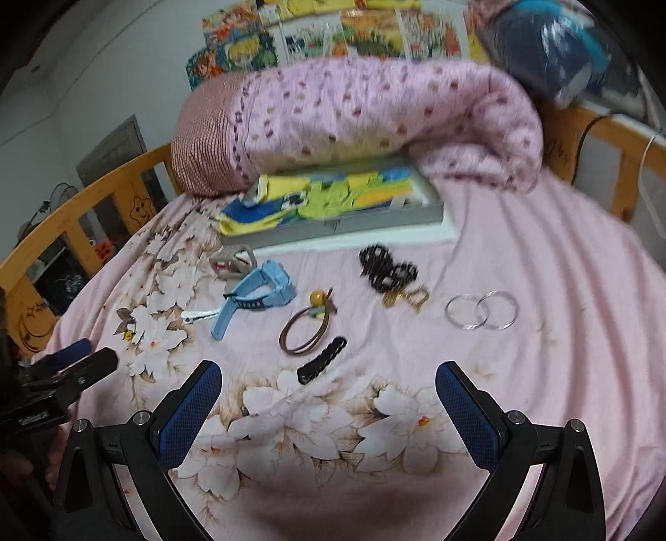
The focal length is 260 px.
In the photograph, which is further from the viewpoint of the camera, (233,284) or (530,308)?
(233,284)

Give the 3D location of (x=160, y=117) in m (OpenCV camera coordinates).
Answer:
(-0.967, -0.990, 0.976)

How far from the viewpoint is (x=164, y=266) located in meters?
0.398

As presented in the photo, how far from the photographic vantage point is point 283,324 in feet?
0.839

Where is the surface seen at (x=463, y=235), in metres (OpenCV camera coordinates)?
(0.179, -0.073, 0.301)

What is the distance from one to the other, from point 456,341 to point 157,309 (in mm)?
375

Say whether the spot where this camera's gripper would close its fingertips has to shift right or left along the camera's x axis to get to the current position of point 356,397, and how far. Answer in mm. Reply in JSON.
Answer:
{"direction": "right", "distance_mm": 20}

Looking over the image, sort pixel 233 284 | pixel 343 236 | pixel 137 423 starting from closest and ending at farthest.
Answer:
1. pixel 137 423
2. pixel 233 284
3. pixel 343 236

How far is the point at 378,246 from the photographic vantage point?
32.0 centimetres

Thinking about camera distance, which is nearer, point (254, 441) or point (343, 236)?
point (254, 441)

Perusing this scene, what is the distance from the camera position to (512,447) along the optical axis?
4.8 cm

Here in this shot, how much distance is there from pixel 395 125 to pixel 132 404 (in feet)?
1.891

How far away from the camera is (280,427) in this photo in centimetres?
16.8

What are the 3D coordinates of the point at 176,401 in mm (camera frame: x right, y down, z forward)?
(-53, 39, 71)

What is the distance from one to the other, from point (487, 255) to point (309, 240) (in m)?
0.246

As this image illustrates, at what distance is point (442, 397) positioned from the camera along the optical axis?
0.099 meters

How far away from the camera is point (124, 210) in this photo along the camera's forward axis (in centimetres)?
49.9

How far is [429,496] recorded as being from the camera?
11.4 centimetres

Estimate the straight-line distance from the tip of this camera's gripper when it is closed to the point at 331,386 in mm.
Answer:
73

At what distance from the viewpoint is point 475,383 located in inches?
6.35

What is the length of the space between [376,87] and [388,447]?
54.2cm

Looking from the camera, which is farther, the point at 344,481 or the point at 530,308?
the point at 530,308

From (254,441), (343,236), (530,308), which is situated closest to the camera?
(254,441)

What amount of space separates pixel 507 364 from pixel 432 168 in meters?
0.437

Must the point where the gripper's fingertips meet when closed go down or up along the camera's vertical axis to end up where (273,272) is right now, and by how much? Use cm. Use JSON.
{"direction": "up", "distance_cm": 5.5}

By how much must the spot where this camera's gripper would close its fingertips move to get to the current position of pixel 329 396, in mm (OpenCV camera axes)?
(0, 45, 55)

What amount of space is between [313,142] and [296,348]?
1.355 ft
